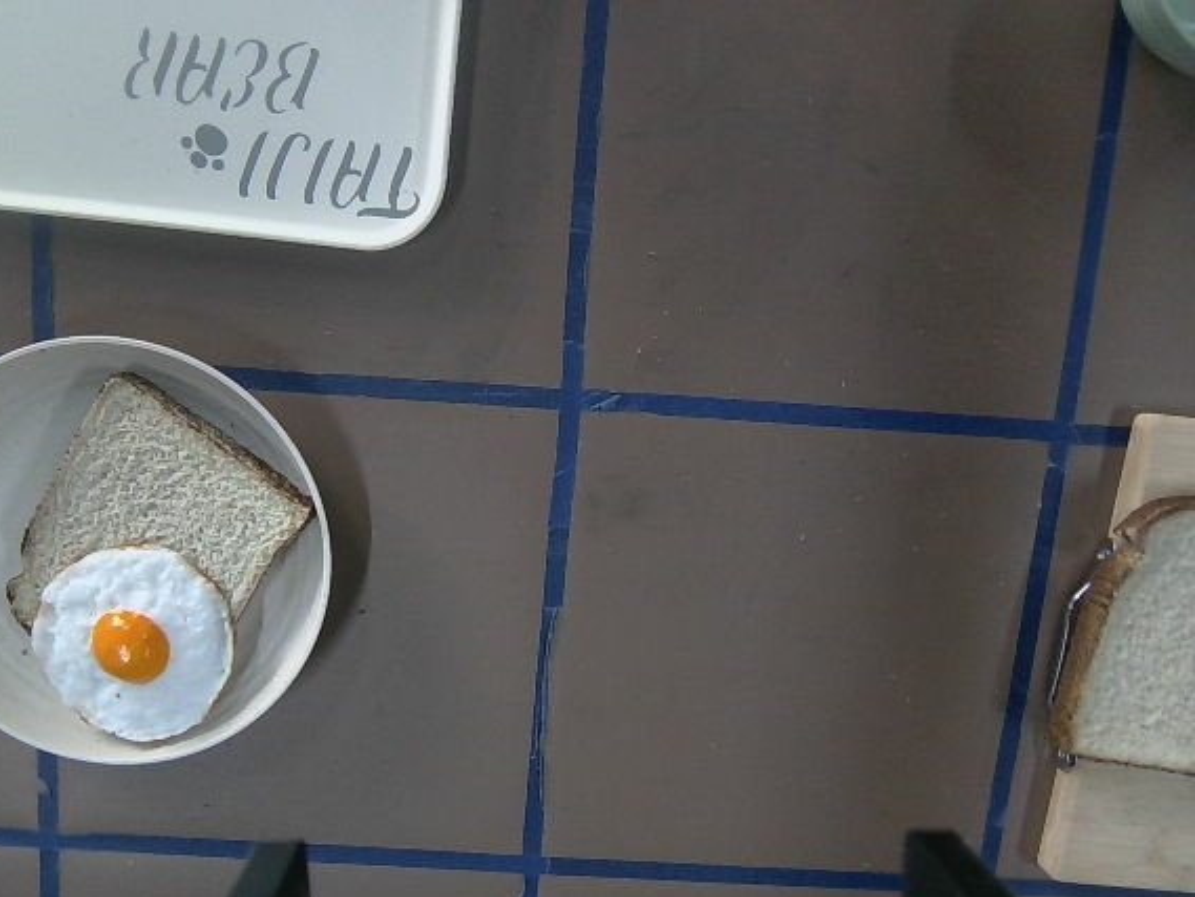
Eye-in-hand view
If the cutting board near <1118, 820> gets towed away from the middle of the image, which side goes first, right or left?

right

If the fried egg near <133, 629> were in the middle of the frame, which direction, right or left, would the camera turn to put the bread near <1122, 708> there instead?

right

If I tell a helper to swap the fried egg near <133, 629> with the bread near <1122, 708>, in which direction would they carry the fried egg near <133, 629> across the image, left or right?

right

